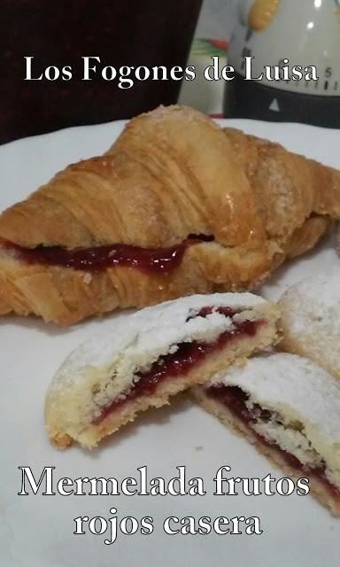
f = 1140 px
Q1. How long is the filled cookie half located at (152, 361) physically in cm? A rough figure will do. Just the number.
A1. 7

